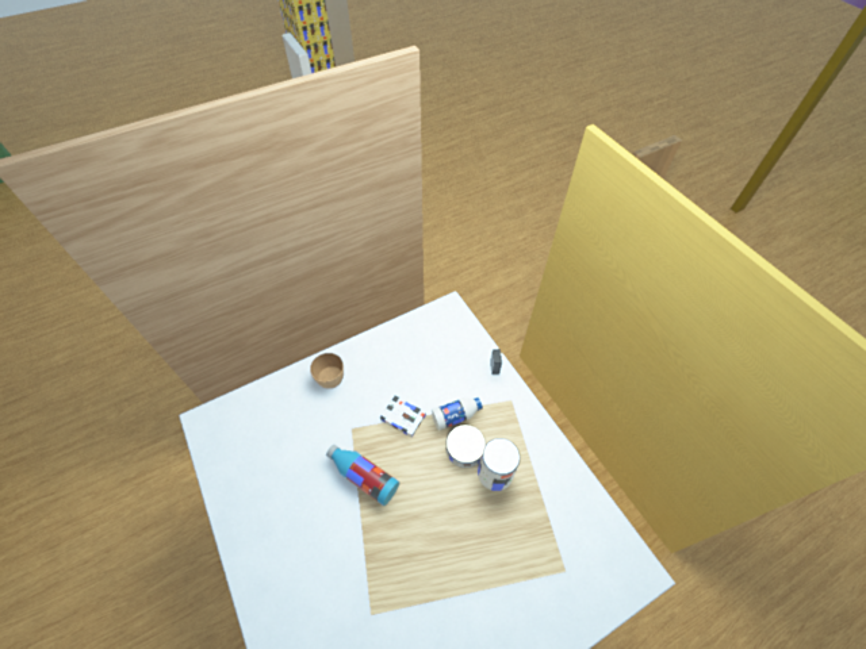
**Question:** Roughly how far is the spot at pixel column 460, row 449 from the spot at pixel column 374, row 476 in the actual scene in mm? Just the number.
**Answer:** 186

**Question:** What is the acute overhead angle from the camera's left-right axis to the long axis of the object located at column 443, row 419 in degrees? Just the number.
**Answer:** 22

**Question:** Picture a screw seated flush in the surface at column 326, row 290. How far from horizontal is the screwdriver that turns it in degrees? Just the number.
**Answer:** 0

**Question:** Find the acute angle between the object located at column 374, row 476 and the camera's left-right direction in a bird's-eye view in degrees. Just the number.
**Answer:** 34

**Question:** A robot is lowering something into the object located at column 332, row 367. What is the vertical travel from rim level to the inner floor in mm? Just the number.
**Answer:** 51

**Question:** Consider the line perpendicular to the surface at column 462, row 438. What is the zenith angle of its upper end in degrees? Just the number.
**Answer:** 0

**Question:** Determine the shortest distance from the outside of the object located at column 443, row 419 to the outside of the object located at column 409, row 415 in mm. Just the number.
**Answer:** 10

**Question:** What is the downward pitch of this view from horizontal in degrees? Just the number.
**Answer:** 55

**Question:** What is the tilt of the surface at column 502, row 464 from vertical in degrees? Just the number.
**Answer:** 89

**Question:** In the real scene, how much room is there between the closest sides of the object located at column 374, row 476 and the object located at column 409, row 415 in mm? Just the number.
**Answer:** 92

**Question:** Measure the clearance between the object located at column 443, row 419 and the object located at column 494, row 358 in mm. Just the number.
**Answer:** 80

